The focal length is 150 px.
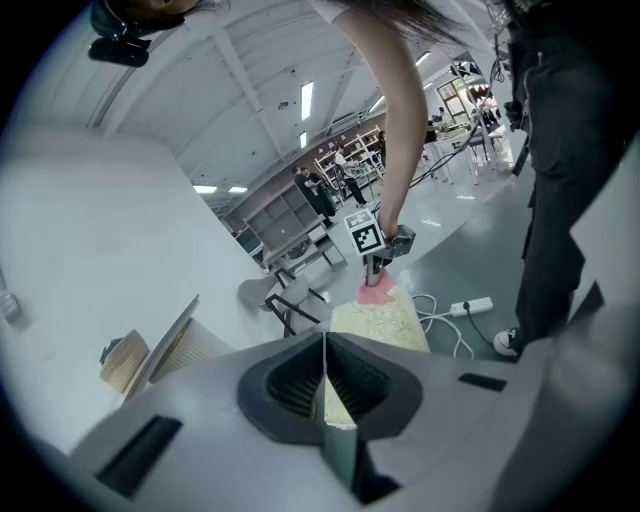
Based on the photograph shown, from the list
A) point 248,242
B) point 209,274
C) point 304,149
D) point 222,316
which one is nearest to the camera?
point 222,316

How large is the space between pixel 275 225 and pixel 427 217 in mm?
2219

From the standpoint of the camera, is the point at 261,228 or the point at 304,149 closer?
the point at 261,228

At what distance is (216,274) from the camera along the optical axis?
3.933 ft

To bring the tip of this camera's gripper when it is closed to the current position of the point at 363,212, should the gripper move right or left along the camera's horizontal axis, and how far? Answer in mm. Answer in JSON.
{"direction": "right", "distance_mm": 90}

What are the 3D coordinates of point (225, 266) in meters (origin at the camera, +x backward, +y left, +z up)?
(-1.376, 0.978, -0.101)

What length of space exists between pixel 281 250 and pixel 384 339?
1823 millimetres

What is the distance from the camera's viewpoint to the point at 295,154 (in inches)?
174.91

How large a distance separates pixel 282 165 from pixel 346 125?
2.684 metres

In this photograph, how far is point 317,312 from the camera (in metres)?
1.662

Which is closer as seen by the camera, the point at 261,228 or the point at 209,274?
the point at 209,274

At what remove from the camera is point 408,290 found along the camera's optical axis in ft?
2.830

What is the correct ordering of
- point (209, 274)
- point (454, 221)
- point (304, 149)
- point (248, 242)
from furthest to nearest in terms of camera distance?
point (304, 149), point (248, 242), point (454, 221), point (209, 274)

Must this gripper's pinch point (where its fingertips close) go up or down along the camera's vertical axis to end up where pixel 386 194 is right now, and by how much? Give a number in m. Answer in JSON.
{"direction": "up", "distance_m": 0.189}

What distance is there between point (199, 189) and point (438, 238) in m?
4.114

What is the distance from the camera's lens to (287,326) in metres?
1.286

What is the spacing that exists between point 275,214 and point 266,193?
3.109 metres

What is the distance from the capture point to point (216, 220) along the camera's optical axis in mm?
1648

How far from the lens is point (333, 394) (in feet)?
0.908

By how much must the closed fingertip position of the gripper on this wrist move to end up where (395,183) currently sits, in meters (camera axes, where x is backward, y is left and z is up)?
(-0.159, -0.142, 0.202)

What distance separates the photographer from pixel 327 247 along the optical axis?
2037 mm

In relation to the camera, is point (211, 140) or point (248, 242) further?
point (248, 242)

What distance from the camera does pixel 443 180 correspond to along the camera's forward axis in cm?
230.2

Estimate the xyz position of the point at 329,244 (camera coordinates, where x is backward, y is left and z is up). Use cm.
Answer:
(-200.8, -10.9, 16.4)

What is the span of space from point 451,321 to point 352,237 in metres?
0.694

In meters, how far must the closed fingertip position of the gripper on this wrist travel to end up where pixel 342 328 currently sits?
0.351

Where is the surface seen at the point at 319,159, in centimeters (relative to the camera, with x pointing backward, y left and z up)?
(-457.3, 6.5, 331.1)
